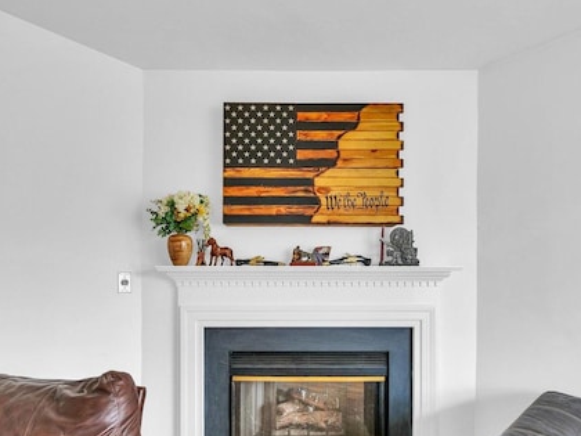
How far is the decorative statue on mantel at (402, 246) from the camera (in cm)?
253.3
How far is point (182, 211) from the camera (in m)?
2.39
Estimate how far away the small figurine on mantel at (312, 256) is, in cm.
253.1
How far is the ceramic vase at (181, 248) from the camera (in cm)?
244.5
